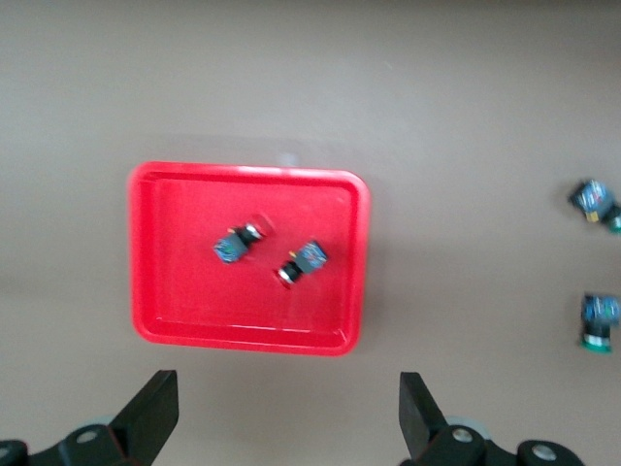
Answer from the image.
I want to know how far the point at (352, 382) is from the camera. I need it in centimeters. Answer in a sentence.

The distance from the camera to the point at (352, 382) is 57.6 cm.

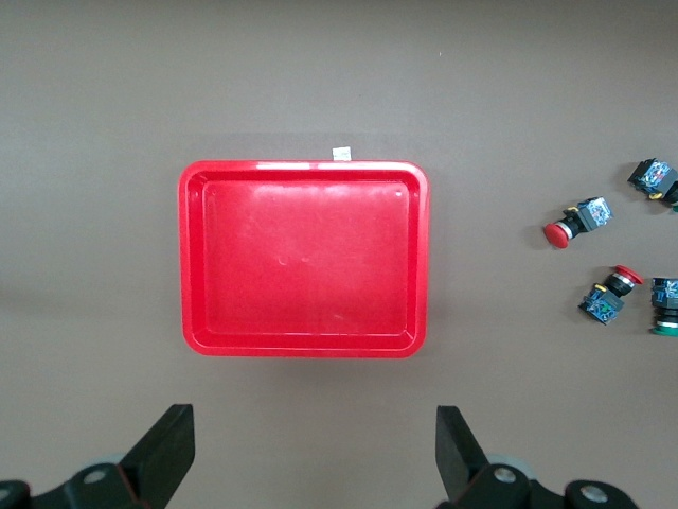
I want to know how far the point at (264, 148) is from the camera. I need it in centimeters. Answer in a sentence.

The distance from the camera to the point at (264, 148) is 56.5 cm.

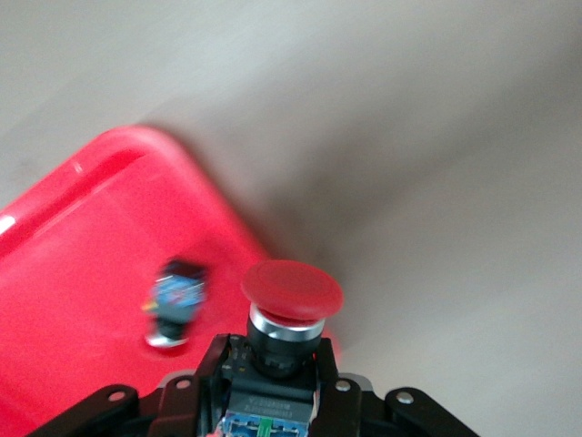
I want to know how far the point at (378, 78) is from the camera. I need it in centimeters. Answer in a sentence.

The distance from the camera to the point at (378, 78) is 24.6 cm.

